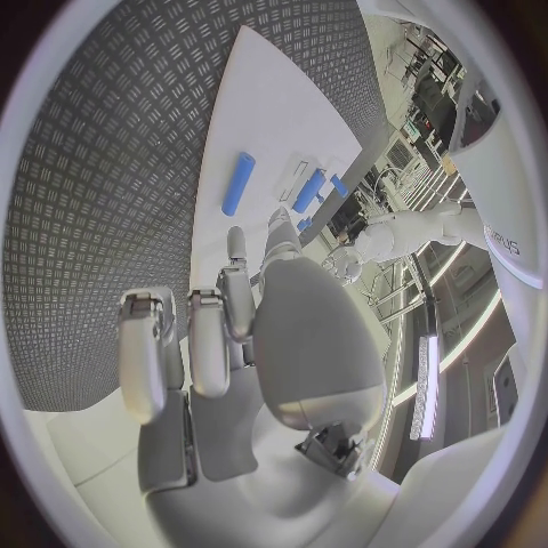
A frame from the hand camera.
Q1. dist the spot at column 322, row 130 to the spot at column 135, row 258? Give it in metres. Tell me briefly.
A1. approx 0.249 m

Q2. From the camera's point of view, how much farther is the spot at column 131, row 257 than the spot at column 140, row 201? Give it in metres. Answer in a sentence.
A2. The spot at column 131, row 257 is farther by 0.024 m.

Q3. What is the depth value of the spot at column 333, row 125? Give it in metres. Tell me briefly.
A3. About 0.168 m.

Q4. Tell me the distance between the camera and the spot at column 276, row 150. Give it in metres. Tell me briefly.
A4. Maybe 0.144 m.

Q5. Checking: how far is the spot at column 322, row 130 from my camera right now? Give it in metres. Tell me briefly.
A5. Estimated at 0.164 m.

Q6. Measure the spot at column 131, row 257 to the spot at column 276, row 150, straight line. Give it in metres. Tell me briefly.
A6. Close to 0.169 m.

